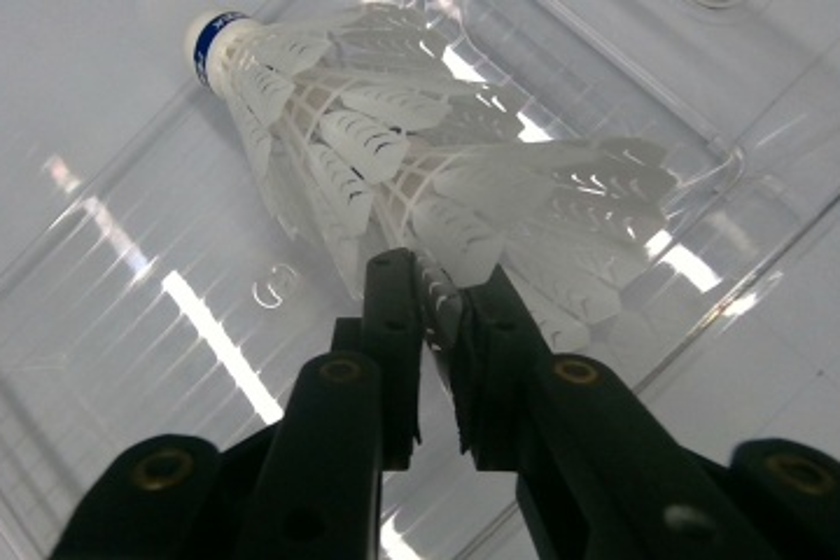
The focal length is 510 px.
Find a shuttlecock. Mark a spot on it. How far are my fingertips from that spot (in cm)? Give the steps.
Where the fingertips would meet: at (429, 309), depth ≈ 11.2 cm
Shuttlecock: at (390, 162), depth ≈ 10.8 cm
Ahead = object depth - fingertip depth = 10.8 - 11.2 = -0.4 cm
Right of the fingertips ≈ -0.8 cm
Down from the fingertips ≈ -3.2 cm
Distance = √(ahead² + right² + down²) = √((-0.4)² + (-0.8)² + (-3.2)²) = 3.3 cm
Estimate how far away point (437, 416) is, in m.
0.155
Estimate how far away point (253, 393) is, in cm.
16.5
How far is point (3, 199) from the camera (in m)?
0.191
